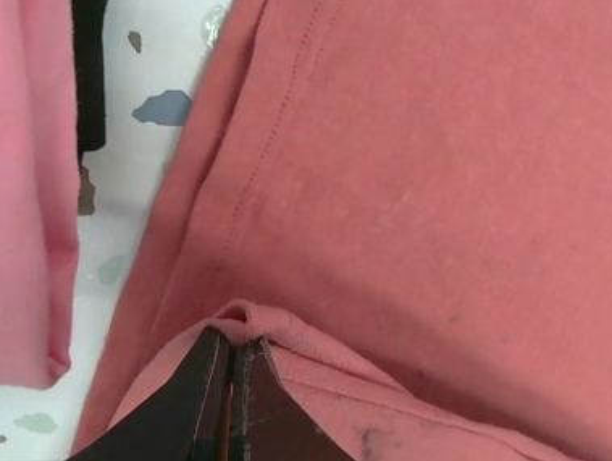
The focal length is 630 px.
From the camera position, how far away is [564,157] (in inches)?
9.13

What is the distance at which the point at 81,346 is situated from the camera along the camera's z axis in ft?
0.68

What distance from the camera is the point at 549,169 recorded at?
232 mm

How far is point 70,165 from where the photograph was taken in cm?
13.8

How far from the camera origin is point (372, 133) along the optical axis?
0.694 ft

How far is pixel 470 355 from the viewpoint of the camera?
9.79 inches

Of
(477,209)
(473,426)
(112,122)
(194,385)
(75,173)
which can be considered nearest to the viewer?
(194,385)

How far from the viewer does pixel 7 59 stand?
11.3cm

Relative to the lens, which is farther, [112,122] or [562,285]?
[562,285]

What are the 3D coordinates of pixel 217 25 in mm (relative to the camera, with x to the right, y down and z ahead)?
(-26, -61, 185)

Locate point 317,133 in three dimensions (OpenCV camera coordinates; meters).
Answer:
(0.003, -0.031, 0.205)

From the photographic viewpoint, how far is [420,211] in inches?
8.85

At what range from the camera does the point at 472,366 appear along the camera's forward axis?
0.25 meters

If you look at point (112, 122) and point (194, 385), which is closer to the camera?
point (194, 385)

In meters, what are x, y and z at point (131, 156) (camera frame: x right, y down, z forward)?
(-0.054, -0.023, 0.190)

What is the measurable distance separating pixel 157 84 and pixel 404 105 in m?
0.08

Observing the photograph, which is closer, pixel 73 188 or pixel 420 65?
pixel 73 188

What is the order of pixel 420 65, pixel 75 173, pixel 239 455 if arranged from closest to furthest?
1. pixel 239 455
2. pixel 75 173
3. pixel 420 65

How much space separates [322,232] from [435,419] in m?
0.09

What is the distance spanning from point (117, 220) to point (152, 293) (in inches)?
1.06

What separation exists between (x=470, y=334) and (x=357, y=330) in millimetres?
46

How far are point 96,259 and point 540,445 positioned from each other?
0.638 feet

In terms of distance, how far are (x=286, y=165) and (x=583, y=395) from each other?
16.3 cm
